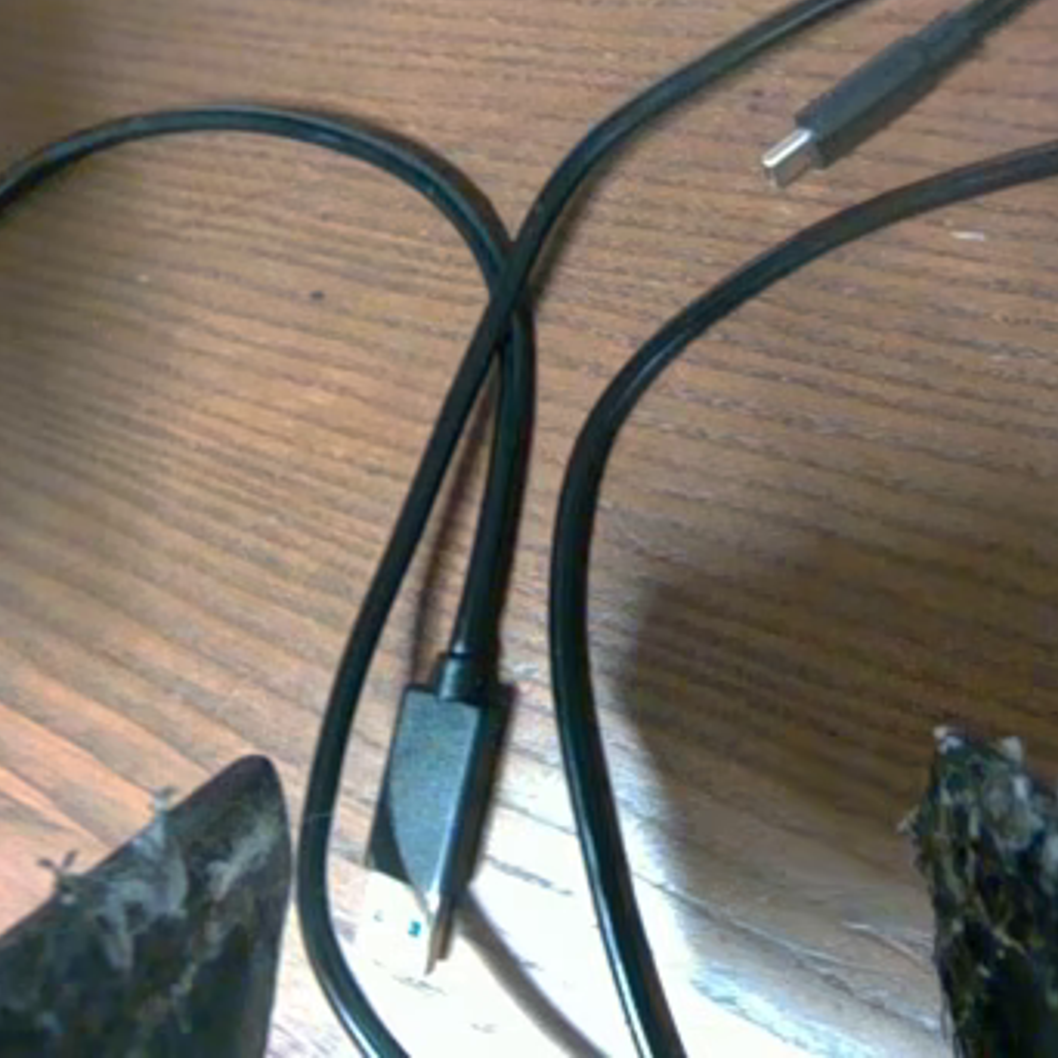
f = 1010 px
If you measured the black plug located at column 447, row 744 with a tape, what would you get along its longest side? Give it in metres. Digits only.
0.047
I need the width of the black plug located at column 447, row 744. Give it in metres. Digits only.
0.016
